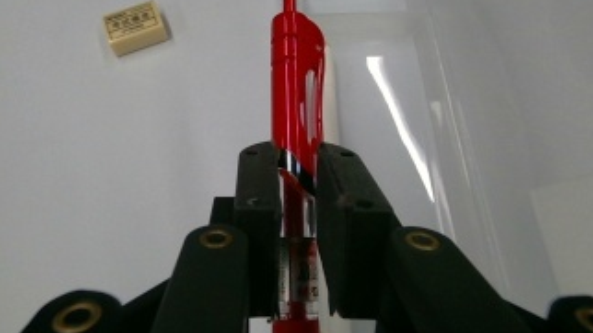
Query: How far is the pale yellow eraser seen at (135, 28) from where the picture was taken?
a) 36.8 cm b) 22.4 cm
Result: b)
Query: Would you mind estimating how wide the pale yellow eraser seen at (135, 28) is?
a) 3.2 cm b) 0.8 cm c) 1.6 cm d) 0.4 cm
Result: a)
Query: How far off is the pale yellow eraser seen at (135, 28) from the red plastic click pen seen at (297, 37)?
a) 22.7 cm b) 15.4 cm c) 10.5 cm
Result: b)
